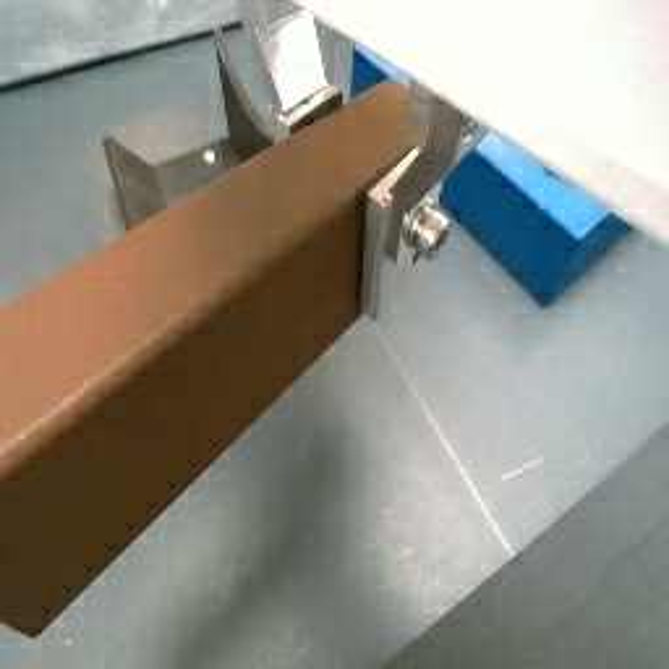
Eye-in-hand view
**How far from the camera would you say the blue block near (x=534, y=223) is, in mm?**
268 mm

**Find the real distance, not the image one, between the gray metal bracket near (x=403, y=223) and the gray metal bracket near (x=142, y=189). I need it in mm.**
257 mm

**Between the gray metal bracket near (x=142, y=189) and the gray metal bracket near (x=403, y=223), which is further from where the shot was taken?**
The gray metal bracket near (x=142, y=189)

